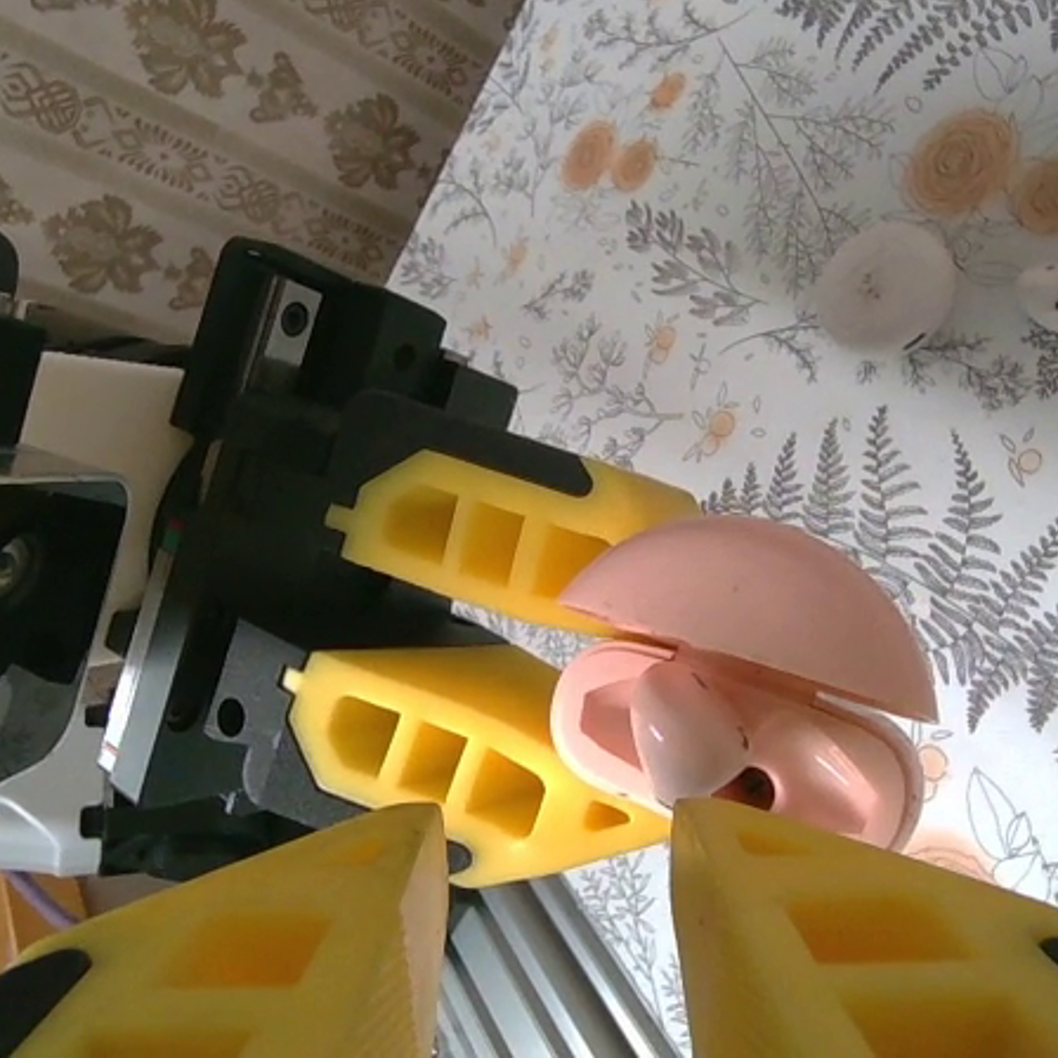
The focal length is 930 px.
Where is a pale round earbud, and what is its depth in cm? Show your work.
Location: (690, 740)
Edge pixels: (639, 751), (727, 707)
Size in the image = sqrt((727 - 639)**2 + (751 - 707)**2) = 98 px
Actual size ~ 1.2 cm
Depth = focal length * actual size / size in the image = 930 * 1.2 / 98 = 11.4 cm
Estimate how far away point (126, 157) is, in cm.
58.8
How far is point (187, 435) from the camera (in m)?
0.160
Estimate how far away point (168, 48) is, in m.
0.573
